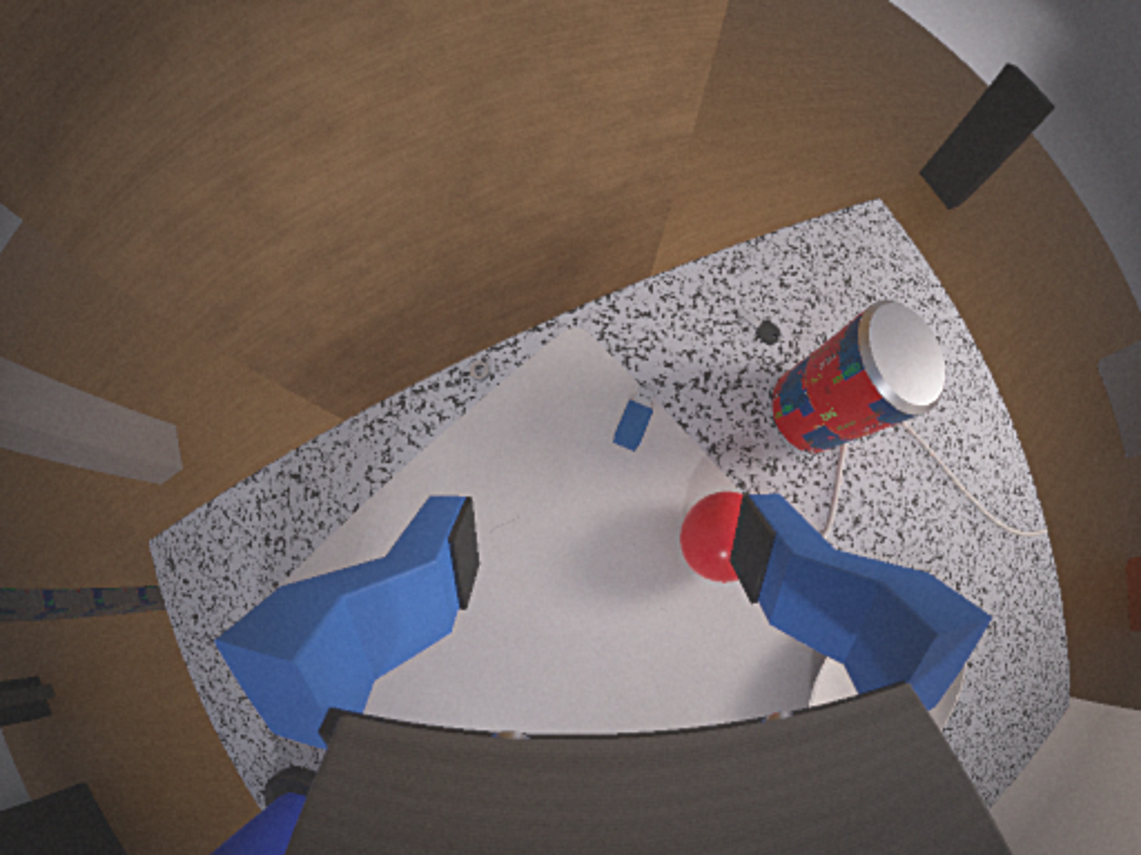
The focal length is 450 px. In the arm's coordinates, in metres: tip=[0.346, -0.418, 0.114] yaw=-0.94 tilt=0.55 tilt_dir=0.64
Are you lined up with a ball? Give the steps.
Ball: at (712, 535)
Spot straight below the gripper: (585, 529)
Offset right in the picture ≈ 0.069 m
Offset up in the picture ≈ -0.004 m
Picture right, in the arm's axes = (cos(yaw), sin(yaw)) = (cos(-0.94), sin(-0.94)) = (0.590, -0.808)
Picture up, in the arm's axes = (-sin(yaw), cos(yaw)) = (0.808, 0.590)
Move = offset right · picture right + offset up · picture up = 0.069 · (0.590, -0.808) + (-0.004) · (0.808, 0.590) = (0.037, -0.058) m
New position = tip + move = (0.346, -0.418) + (0.037, -0.058) = (0.383, -0.476) m
Distance to move = √(0.037² + (-0.058)²) = 0.069 m
Lined up (within 0.02 m)? 0.069 ≥ 0.02, so no
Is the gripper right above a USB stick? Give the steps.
USB stick: at (634, 419)
Spot straight below the gripper: (585, 529)
Offset right in the picture ≈ 0.032 m
Offset up in the picture ≈ 0.072 m
Picture right, in the arm's axes = (cos(yaw), sin(yaw)) = (cos(-0.94), sin(-0.94)) = (0.590, -0.808)
Picture up, in the arm's axes = (-sin(yaw), cos(yaw)) = (0.808, 0.590)
Move = offset right · picture right + offset up · picture up = 0.032 · (0.590, -0.808) + 0.072 · (0.808, 0.590) = (0.077, 0.017) m
New position = tip + move = (0.346, -0.418) + (0.077, 0.017) = (0.423, -0.401) m
Distance to move = √(0.077² + 0.017²) = 0.079 m
Lined up (within 0.02 m)? 0.079 ≥ 0.02, so no
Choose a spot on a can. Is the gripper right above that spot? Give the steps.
Can: at (861, 379)
Spot straight below the gripper: (585, 529)
Offset right in the picture ≈ 0.137 m
Offset up in the picture ≈ 0.069 m
Picture right, in the arm's axes = (cos(yaw), sin(yaw)) = (cos(-0.94), sin(-0.94)) = (0.590, -0.808)
Picture up, in the arm's axes = (-sin(yaw), cos(yaw)) = (0.808, 0.590)
Move = offset right · picture right + offset up · picture up = 0.137 · (0.590, -0.808) + 0.069 · (0.808, 0.590) = (0.137, -0.070) m
New position = tip + move = (0.346, -0.418) + (0.137, -0.070) = (0.483, -0.488) m
Distance to move = √(0.137² + (-0.070)²) = 0.154 m
Lined up (within 0.02 m)? 0.154 ≥ 0.02, so no
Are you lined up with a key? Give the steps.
Key: at (763, 328)
Spot straight below the gripper: (585, 529)
Offset right in the picture ≈ 0.137 m
Offset up in the picture ≈ 0.147 m
Picture right, in the arm's axes = (cos(yaw), sin(yaw)) = (cos(-0.94), sin(-0.94)) = (0.590, -0.808)
Picture up, in the arm's axes = (-sin(yaw), cos(yaw)) = (0.808, 0.590)
Move = offset right · picture right + offset up · picture up = 0.137 · (0.590, -0.808) + 0.147 · (0.808, 0.590) = (0.200, -0.024) m
New position = tip + move = (0.346, -0.418) + (0.200, -0.024) = (0.546, -0.442) m
Distance to move = √(0.200² + (-0.024)²) = 0.201 m
Lined up (within 0.02 m)? 0.201 ≥ 0.02, so no
